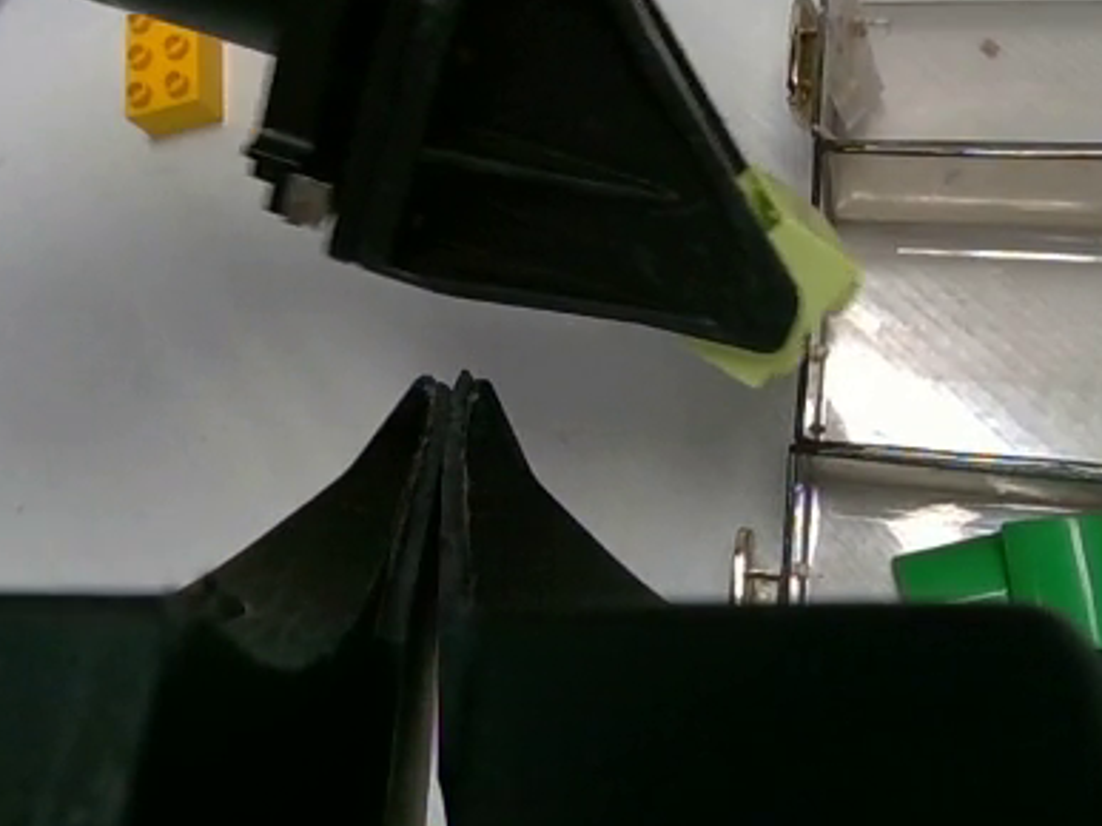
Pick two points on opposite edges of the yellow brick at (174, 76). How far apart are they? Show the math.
Physical span: about 3.7 cm
Endpoints: (126, 76), (223, 76)
Apparent span = 223 - 126 = 97 px
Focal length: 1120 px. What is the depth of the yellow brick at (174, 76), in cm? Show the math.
Depth = focal length * physical span / apparent span = 1120 * 3.7 / 97 = 42.7 cm
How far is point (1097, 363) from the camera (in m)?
0.314
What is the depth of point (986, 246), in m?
0.332
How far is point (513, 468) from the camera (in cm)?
11.1
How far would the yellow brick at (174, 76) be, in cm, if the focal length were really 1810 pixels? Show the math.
Depth = focal length * physical span / apparent span = 1810 * 3.7 / 97 = 69.0 cm
